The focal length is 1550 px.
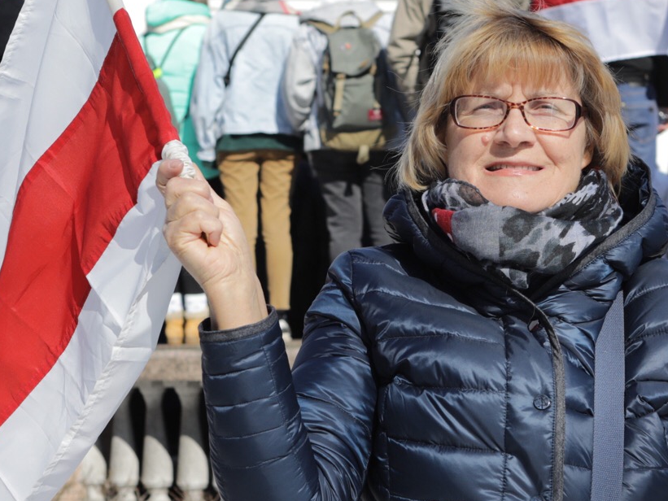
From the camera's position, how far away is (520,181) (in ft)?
8.02

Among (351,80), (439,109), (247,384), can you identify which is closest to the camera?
(247,384)

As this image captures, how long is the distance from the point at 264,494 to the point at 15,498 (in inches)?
32.1

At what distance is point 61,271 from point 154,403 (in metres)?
4.62

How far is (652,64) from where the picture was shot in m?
7.33

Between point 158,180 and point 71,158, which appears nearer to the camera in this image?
point 158,180

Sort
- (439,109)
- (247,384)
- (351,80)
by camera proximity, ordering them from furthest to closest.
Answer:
(351,80)
(439,109)
(247,384)

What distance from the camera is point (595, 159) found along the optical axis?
257 centimetres

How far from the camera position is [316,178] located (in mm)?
8589

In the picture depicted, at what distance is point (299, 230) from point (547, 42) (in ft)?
23.5

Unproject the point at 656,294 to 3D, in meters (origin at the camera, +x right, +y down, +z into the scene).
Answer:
(0.50, 0.07, 2.37)

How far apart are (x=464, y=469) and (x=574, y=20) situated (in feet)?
17.4

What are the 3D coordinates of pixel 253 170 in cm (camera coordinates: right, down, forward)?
(-43, -43, 831)

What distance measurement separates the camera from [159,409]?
7474 millimetres

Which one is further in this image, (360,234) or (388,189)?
(360,234)

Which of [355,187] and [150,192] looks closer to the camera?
[150,192]

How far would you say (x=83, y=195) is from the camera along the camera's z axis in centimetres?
291

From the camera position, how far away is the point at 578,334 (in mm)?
2321

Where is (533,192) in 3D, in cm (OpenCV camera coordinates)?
(32, -9, 245)

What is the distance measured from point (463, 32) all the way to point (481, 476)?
29.7 inches

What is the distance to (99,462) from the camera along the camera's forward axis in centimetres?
763

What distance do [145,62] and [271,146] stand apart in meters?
5.54

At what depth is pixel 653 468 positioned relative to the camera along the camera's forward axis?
2259 millimetres
